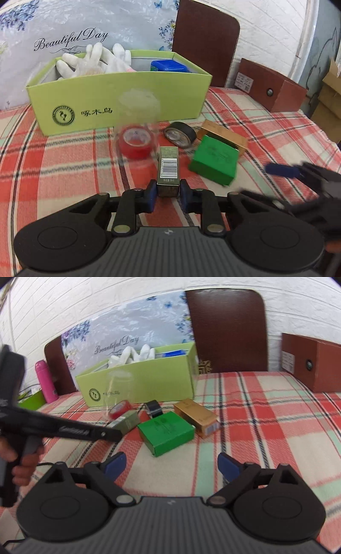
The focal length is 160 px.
Give the 3D distance separating the small olive carton located at 168,165 and the plaid-covered desk located at 64,170. 0.129 metres.
distance camera the plaid-covered desk located at 64,170 0.162 metres.
I need to know if the small olive carton located at 168,165 is closer than 0.2 metres to the camera. (Y/N) Y.
